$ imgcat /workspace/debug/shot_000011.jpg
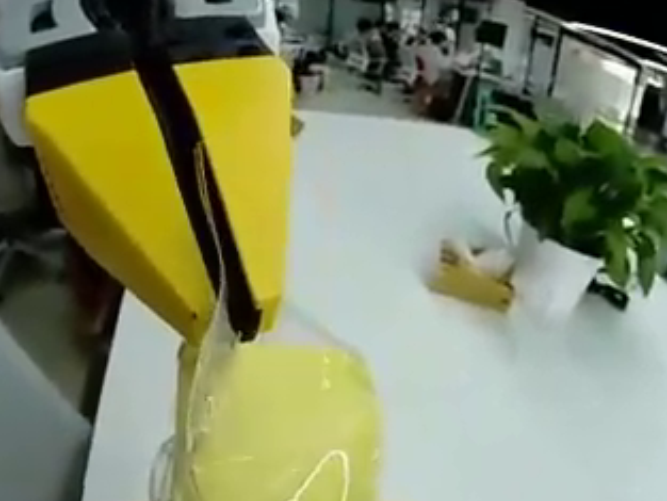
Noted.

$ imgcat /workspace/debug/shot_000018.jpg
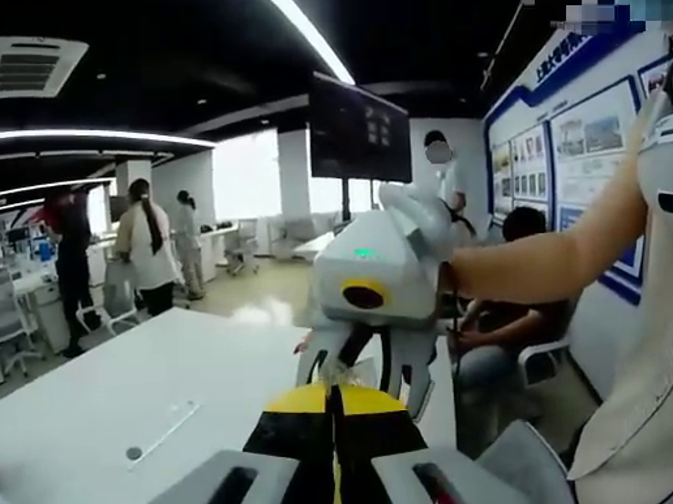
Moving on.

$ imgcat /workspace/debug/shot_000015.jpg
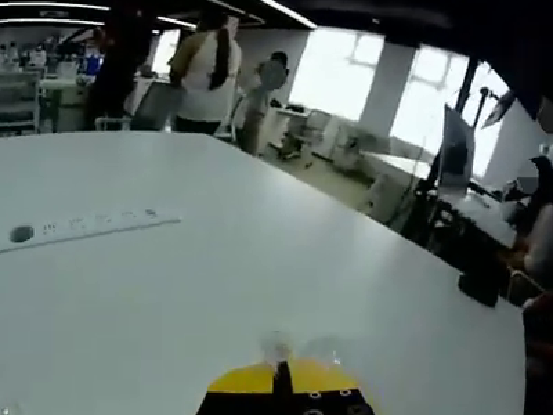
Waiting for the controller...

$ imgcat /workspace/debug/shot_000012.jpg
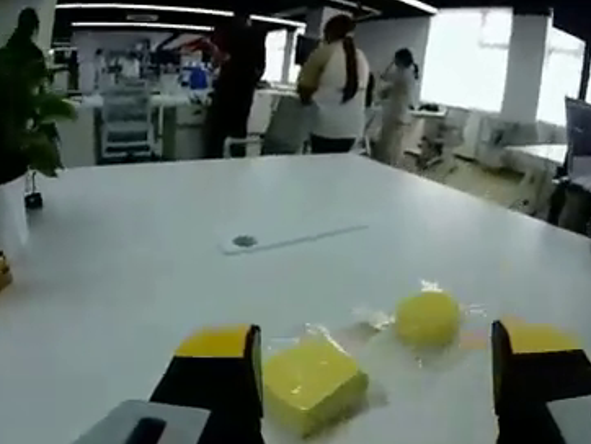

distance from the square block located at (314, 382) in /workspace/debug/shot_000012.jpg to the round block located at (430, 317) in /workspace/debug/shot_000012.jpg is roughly 0.17 m
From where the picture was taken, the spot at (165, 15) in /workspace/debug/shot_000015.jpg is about 5.36 m away.
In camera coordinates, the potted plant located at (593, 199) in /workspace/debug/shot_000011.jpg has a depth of 0.55 m.
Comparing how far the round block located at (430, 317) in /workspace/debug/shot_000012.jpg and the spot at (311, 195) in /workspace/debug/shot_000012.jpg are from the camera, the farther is the spot at (311, 195) in /workspace/debug/shot_000012.jpg.
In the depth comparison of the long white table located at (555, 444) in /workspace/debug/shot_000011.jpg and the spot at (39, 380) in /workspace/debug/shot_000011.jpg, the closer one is the spot at (39, 380) in /workspace/debug/shot_000011.jpg.
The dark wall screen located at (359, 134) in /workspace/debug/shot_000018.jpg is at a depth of 0.92 m.
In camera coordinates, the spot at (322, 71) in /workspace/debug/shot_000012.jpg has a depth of 1.98 m.
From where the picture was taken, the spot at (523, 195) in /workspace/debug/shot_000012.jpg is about 3.22 m away.
